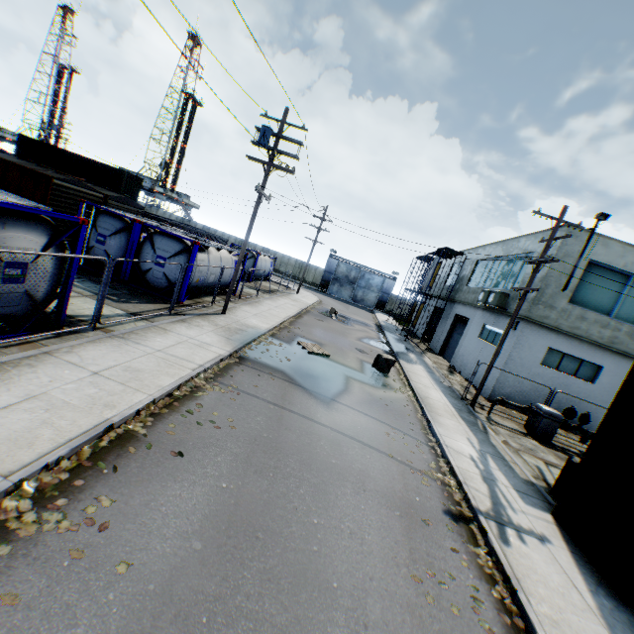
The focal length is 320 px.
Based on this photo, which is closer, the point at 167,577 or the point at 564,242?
the point at 167,577

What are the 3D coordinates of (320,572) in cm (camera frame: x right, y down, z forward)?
(5, 372, 463)

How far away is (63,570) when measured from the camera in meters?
3.57

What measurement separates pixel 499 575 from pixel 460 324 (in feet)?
74.6

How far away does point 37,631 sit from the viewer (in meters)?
3.03

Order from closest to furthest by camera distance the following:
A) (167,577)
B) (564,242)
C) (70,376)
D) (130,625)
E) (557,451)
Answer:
(130,625)
(167,577)
(70,376)
(557,451)
(564,242)

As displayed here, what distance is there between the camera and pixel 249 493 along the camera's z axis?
5574 millimetres

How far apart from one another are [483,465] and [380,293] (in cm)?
4319

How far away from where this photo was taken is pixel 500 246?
23.0 metres

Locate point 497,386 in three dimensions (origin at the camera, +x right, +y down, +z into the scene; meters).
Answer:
(9.92, 3.83, 17.39)

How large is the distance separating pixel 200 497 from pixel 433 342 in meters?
28.6

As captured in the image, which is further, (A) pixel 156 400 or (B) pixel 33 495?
(A) pixel 156 400

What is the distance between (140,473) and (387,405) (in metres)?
8.93

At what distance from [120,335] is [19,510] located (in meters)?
6.10

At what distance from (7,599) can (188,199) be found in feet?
255

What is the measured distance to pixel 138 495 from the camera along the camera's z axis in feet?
15.7

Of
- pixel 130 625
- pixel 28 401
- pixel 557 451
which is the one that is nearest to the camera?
pixel 130 625

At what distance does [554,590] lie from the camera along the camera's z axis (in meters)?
5.61

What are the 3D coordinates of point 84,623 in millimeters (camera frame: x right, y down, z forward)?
(-2347, 3098, 3203)

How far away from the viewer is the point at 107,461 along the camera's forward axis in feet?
17.0

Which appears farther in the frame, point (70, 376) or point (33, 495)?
point (70, 376)

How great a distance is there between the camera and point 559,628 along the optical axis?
4887 mm

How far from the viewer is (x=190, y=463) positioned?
19.0ft
